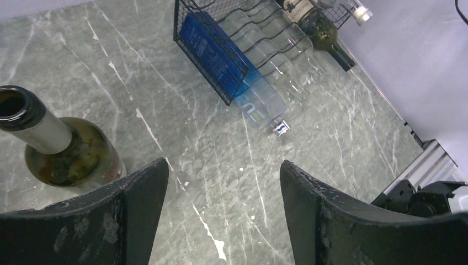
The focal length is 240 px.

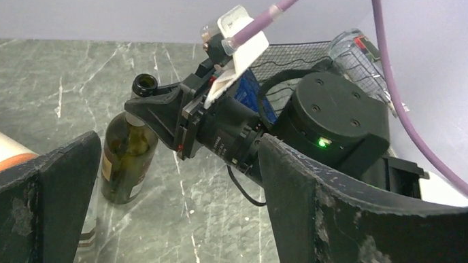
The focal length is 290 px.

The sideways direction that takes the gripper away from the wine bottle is right.
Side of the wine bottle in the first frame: left.
